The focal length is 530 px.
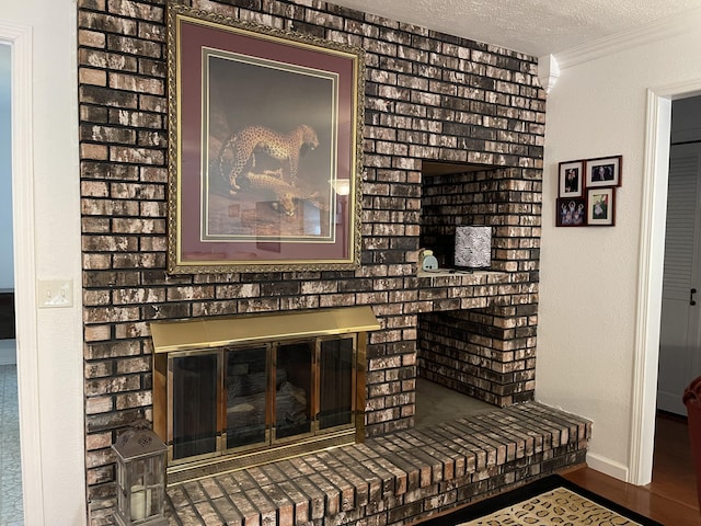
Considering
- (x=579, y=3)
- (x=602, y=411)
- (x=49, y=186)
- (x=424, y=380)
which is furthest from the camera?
(x=424, y=380)

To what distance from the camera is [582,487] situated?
9.46 ft

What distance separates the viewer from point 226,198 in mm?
2314

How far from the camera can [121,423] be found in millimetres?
2184

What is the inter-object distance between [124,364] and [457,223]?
94.1 inches

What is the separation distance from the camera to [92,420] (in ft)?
7.00

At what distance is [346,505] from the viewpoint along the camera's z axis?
2268mm

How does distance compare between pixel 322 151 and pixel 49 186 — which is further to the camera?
pixel 322 151

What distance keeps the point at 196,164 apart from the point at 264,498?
142 cm

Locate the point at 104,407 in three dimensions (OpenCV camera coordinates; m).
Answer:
(-1.00, 0.59, 2.15)

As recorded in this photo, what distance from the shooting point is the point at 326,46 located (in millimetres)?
2514

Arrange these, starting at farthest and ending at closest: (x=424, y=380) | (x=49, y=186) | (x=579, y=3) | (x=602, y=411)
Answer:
(x=424, y=380) → (x=602, y=411) → (x=579, y=3) → (x=49, y=186)

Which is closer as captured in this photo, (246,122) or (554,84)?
(246,122)

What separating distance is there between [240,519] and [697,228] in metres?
3.76

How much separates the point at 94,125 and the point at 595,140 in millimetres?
2645

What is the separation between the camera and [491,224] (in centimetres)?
342

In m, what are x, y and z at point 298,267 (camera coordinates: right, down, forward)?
(-0.25, 0.02, 2.50)

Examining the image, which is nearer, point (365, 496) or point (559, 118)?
point (365, 496)

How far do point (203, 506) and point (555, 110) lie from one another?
2.96 metres

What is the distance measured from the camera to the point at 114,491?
7.19 feet

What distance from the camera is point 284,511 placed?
2113mm

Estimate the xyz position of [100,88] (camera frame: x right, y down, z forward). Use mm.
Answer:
(-983, -686, 2070)

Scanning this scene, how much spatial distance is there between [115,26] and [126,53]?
10 centimetres
